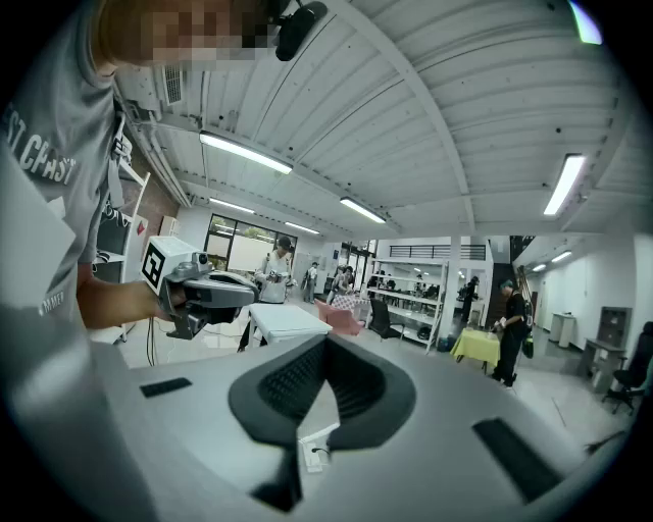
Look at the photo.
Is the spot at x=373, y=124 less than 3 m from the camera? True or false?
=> true
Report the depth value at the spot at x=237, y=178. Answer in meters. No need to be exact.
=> roughly 2.55 m
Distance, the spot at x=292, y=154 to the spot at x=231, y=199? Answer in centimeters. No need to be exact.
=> roughly 245 cm
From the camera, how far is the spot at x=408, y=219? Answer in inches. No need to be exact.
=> roughly 112 in
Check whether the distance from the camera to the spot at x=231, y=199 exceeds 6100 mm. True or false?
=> false
